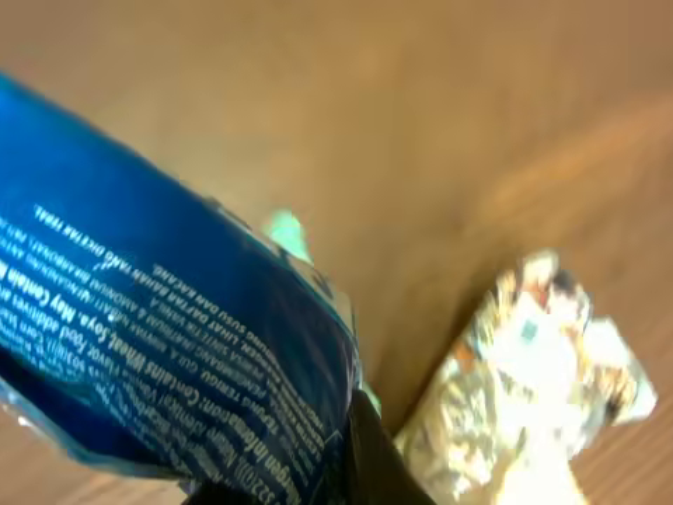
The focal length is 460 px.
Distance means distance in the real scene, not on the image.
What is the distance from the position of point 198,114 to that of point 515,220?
0.23 metres

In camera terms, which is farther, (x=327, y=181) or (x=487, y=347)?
(x=327, y=181)

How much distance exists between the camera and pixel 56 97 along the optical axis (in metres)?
0.29

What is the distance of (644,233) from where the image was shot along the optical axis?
0.35 m

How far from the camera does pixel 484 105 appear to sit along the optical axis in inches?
13.27

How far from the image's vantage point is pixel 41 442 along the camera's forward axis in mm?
268

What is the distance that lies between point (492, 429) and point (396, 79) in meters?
0.24

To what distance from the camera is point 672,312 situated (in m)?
0.35

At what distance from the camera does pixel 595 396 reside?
0.28 meters

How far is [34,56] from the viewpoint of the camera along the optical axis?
0.28 m

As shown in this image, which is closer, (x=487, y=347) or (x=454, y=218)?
(x=487, y=347)

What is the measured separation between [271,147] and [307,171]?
0.03 metres

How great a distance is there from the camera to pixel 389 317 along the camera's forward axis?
31.2cm

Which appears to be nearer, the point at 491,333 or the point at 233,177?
the point at 491,333

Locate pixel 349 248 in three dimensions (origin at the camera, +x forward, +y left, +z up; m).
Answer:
(0.311, -0.009, 0.002)

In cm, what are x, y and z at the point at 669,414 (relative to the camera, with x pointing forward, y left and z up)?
(34.2, -24.1, -11.7)

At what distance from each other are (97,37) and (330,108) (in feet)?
0.54
